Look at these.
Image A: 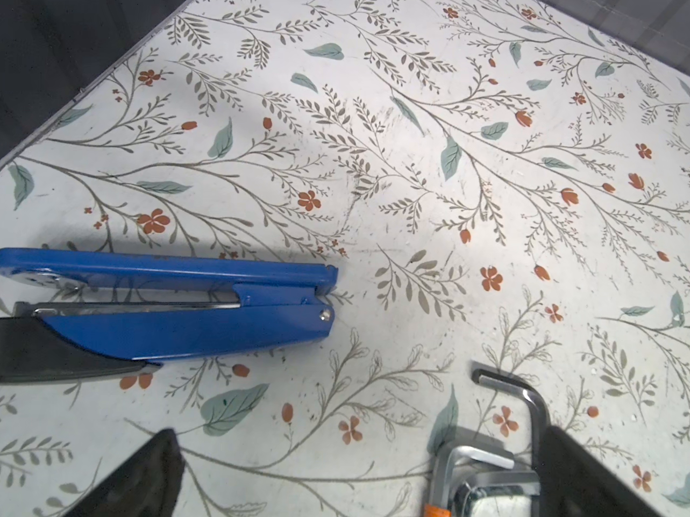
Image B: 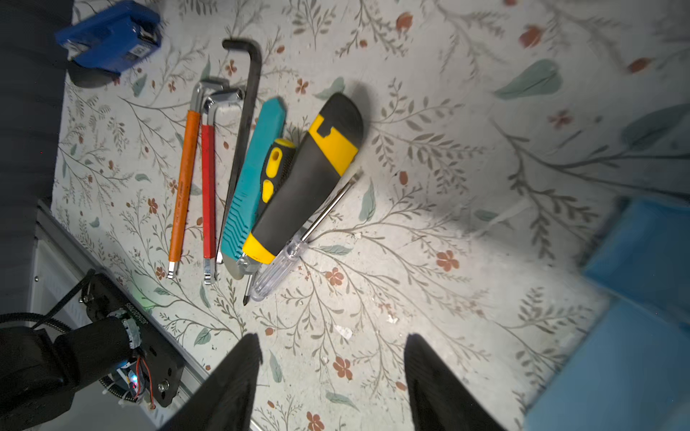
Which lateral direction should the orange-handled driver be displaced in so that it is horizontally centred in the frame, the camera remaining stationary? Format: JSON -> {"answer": "right"}
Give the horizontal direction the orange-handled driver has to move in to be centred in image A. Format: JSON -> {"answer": "left"}
